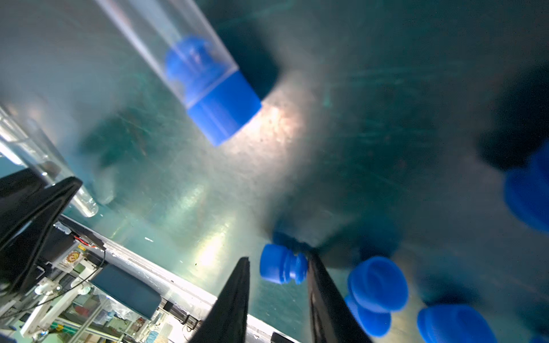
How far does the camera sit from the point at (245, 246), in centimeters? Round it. 12 cm
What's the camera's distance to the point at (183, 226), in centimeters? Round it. 14 cm
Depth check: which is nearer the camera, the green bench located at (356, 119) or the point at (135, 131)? The green bench located at (356, 119)
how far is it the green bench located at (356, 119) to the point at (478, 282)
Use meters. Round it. 0.07 m
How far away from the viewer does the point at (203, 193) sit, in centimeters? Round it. 10 cm
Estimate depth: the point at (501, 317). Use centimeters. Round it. 7 cm
